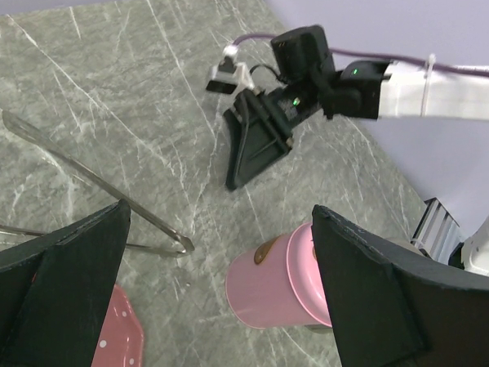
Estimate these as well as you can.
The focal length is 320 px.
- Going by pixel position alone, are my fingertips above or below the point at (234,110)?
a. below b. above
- a.
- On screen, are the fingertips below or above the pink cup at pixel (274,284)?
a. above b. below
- a.
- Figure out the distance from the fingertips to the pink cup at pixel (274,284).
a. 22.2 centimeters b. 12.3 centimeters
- a.
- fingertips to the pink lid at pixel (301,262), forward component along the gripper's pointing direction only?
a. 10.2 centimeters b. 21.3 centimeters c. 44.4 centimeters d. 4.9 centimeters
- d.
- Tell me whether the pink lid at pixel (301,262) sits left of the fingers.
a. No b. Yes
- a.
